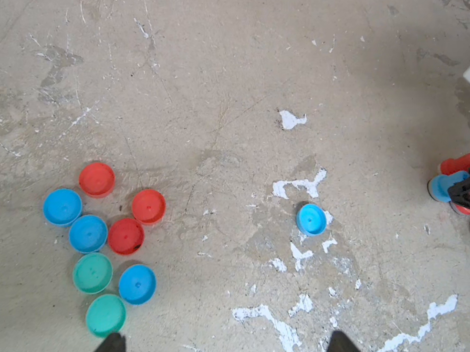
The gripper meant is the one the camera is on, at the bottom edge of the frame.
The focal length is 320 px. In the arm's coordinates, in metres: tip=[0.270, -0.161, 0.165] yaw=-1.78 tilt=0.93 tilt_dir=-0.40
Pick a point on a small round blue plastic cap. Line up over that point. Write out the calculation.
Small round blue plastic cap: pixel (63, 202)
Where the gripper would land: (175, 339)
Gap right in the image: about -0.090 m
Gap up in the image: about 0.085 m
Image right, in the arm's axes = (cos(yaw), sin(yaw)) = (cos(-1.78), sin(-1.78)) = (-0.208, -0.978)
Image up, in the arm's axes = (-sin(yaw), cos(yaw)) = (0.978, -0.208)
Move = gap right * image right + gap up * image up = -0.090 * (-0.208, -0.978) + 0.085 * (0.978, -0.208) = (0.102, 0.070) m
New position = tip + move = (0.270, -0.161) + (0.102, 0.070) = (0.372, -0.091) m
Distance to move = sqrt(0.102^2 + 0.070^2) = 0.124 m
Lined up to begin with (within 0.02 m)? 0.124 >= 0.02, so no
